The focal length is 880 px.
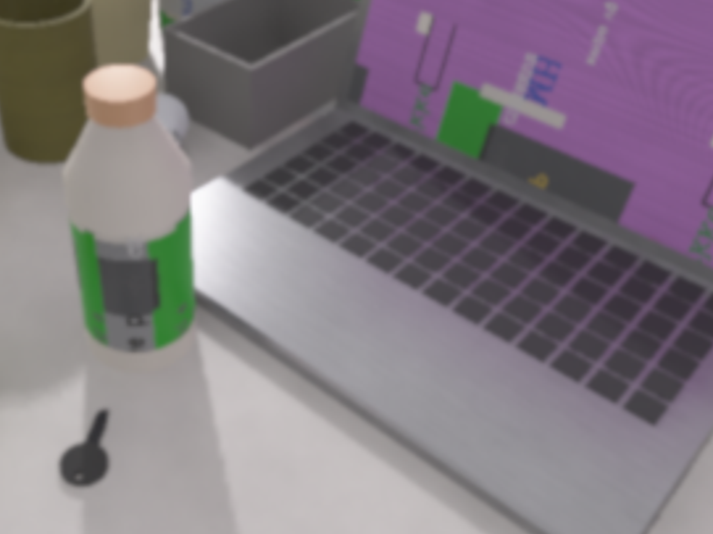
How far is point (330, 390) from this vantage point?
1.426 feet

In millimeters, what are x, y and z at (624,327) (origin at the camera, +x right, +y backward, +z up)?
(137, -481, -31)

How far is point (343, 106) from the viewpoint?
62.0cm

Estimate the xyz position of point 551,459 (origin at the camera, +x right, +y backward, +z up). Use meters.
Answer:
(0.086, -0.412, -0.086)

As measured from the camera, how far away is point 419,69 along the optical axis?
577mm

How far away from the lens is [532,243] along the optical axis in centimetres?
52.6

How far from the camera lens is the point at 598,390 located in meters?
0.445

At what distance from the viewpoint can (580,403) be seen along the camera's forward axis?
0.439 m

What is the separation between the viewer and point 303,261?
0.496 meters

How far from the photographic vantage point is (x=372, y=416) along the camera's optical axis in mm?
423

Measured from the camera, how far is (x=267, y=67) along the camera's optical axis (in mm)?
565

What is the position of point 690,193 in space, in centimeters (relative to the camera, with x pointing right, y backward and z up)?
(17.9, -50.7, 4.0)
